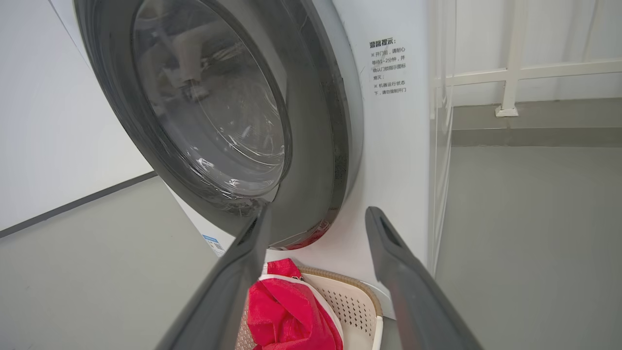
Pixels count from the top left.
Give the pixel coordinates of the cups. I don't see any cups in this image.
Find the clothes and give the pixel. (x=286, y=311)
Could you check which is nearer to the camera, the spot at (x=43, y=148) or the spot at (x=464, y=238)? The spot at (x=464, y=238) is closer to the camera.
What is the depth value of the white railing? Maybe 85.6 centimeters.
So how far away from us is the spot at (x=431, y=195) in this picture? It's roughly 28.6 centimeters from the lens.
